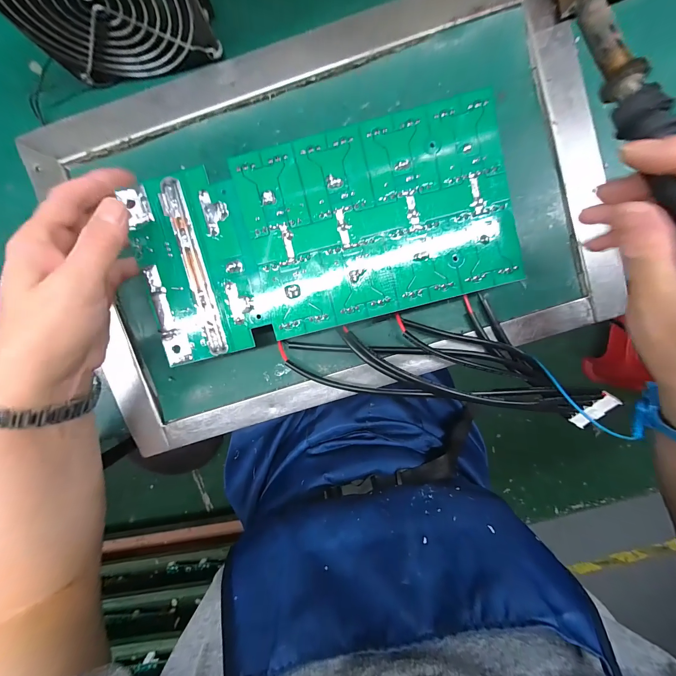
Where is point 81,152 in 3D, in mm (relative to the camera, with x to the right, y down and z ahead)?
(-218, -158, 247)

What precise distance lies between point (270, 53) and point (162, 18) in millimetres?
75

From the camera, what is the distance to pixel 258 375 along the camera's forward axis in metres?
0.270

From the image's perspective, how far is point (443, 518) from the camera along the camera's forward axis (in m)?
0.204

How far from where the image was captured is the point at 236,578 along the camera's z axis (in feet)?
0.663

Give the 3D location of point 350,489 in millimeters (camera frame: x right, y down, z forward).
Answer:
(12, 148, 286)

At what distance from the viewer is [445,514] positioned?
20.6 centimetres

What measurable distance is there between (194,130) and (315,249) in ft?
0.527

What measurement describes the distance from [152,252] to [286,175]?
10.9 centimetres

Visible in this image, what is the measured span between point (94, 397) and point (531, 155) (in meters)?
0.389

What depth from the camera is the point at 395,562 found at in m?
0.184

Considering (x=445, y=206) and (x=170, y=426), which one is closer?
(x=445, y=206)

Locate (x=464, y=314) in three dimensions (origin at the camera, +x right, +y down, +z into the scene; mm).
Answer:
(113, -21, 260)

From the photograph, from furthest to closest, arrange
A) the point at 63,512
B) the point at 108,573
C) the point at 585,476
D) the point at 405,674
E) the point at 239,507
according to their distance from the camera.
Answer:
the point at 585,476
the point at 108,573
the point at 239,507
the point at 63,512
the point at 405,674

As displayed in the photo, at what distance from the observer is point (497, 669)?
5.67 inches

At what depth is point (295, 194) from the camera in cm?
20.0

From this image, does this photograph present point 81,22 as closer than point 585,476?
Yes

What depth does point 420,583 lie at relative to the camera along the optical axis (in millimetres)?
170

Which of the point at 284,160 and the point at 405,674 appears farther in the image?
the point at 284,160

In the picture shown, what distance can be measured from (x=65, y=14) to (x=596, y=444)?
1.504 meters

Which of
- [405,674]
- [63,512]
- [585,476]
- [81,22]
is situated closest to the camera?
[405,674]

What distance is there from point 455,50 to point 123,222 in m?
0.286

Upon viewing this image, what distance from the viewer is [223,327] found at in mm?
211
